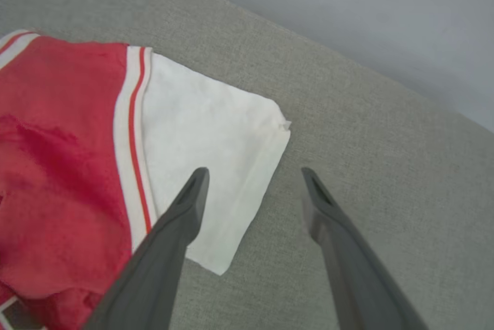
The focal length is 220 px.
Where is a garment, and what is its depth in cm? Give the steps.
Pixel: (84, 144)
Endpoints: (32, 312), (147, 47)
Apparent span = √((147 - 32)² + (312 - 47)²) = 289 px
Physical span ≈ 20.4 cm
Depth = focal length × physical span / apparent span = 220 × 20.4 / 289 = 15.5 cm
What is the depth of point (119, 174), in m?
0.164
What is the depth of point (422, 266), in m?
0.209
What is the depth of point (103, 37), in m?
0.178
